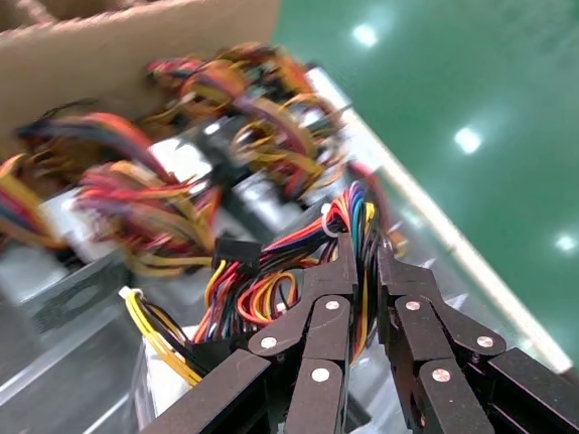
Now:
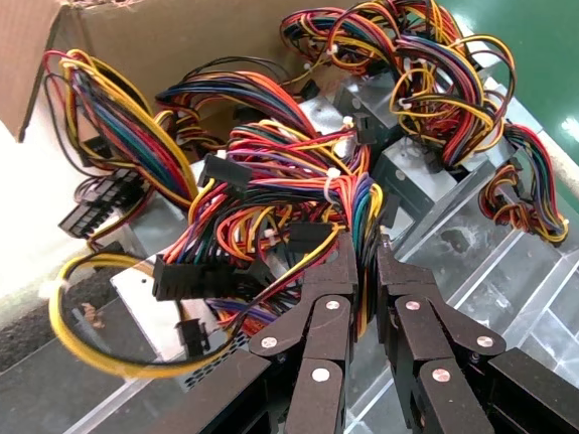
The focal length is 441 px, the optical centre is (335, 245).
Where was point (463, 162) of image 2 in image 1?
[307, 195]
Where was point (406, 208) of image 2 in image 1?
[255, 236]
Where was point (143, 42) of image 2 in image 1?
out of view
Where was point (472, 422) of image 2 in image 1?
on the gripper
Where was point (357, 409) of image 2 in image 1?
hidden
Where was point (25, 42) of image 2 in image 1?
out of view
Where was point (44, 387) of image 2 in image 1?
out of view
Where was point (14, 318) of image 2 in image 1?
out of view
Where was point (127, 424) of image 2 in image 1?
out of view
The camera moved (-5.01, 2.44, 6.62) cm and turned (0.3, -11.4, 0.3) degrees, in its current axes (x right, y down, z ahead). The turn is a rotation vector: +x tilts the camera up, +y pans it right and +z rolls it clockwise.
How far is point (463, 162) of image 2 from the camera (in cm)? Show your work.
Match in image 1: (307, 195)
Lens distortion: small
Corrected for the turn = (307, 195) rotated by (-0.3, 11.4, -0.3) degrees = (395, 197)
Shift in x = 395 - 463 = -68 px
Pixels from centre = 395 - 335 = 60 px
Depth = (focal length · move right - pixels from centre · move ahead) / shift = (441 · (-5.01) - 60 · 6.62) / (-68) = (-2209.41 - 397.2) / (-68) = -2606.61 / (-68) = 38.3 cm
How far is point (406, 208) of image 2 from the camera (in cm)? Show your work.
Match in image 1: (255, 236)
Lens distortion: small
Corrected for the turn = (255, 236) rotated by (-0.3, 11.4, -0.3) degrees = (344, 239)
Shift in x = 344 - 406 = -62 px
Pixels from centre = 344 - 335 = 9 px
Depth = (focal length · move right - pixels from centre · move ahead) / shift = (441 · (-5.01) - 9 · 6.62) / (-62) = (-2209.41 - 59.58) / (-62) = -2268.99 / (-62) = 36.6 cm
